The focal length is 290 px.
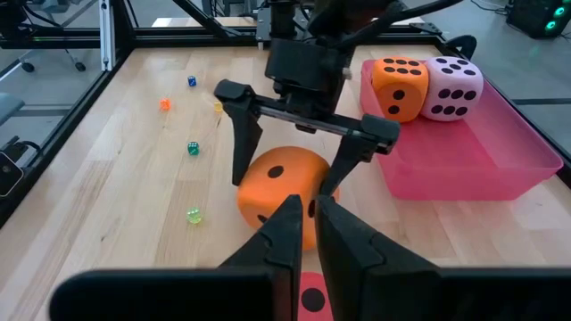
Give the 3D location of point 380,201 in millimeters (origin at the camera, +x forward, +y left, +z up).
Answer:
(364, -121, -53)

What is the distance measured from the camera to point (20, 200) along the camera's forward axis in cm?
35.7

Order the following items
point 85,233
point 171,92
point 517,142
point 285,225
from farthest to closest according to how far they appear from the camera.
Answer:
point 171,92 > point 517,142 > point 85,233 > point 285,225

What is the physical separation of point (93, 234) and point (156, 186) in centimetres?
8.7

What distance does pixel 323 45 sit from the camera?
248mm

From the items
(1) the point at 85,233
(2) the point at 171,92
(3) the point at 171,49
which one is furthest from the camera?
(3) the point at 171,49

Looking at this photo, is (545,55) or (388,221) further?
(545,55)

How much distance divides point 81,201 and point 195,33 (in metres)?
0.476

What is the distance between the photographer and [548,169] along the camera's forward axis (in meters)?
0.316

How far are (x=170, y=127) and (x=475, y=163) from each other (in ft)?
1.522

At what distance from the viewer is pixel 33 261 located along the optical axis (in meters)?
0.303

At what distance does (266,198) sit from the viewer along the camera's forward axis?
0.890ft

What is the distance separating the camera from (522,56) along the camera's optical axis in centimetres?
249.2

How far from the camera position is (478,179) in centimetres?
33.0

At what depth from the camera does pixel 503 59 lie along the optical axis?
2460 millimetres

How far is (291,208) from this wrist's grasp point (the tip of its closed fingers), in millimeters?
20

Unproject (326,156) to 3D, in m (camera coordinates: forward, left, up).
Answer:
(0.421, -0.060, 0.003)

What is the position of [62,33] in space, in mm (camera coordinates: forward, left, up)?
(658, 507, 286)

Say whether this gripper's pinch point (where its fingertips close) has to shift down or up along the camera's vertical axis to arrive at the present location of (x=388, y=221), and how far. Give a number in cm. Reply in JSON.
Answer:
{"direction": "down", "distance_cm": 5.6}

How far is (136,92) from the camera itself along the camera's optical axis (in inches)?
21.20

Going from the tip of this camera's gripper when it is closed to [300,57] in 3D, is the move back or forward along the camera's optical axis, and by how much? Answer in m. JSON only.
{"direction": "forward", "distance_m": 0.143}

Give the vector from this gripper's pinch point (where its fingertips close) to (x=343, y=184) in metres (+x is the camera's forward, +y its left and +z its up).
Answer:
(0.276, -0.067, -0.015)

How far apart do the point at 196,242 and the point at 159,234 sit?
0.150 ft

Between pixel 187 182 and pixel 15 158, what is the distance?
223mm

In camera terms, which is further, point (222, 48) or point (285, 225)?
point (222, 48)

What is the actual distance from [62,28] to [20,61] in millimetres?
2202

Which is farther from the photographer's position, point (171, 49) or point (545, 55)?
point (545, 55)
